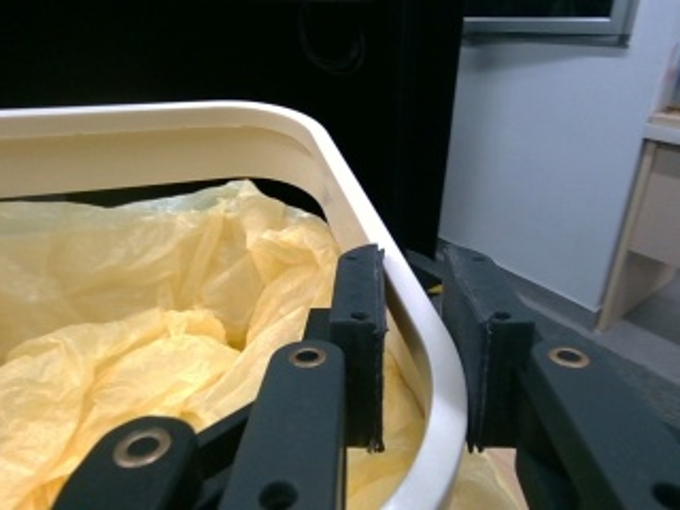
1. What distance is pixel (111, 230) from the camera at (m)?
0.20 m
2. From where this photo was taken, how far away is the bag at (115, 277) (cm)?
19 cm
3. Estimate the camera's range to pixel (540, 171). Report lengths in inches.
60 in
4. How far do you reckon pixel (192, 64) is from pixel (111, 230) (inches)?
48 in
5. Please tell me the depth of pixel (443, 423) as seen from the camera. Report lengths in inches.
3 in
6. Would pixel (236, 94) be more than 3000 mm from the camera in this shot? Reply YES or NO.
NO
